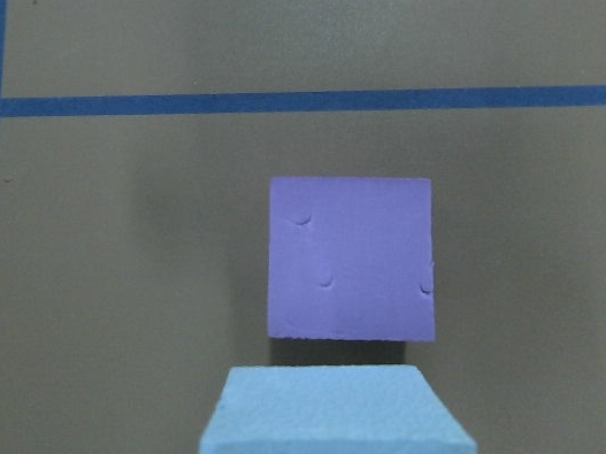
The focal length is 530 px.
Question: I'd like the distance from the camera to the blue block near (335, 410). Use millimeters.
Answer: around 134mm

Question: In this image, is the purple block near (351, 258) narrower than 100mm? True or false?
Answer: true

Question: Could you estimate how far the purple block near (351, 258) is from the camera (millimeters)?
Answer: around 198mm

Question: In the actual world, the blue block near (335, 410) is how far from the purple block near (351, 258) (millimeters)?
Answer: around 71mm

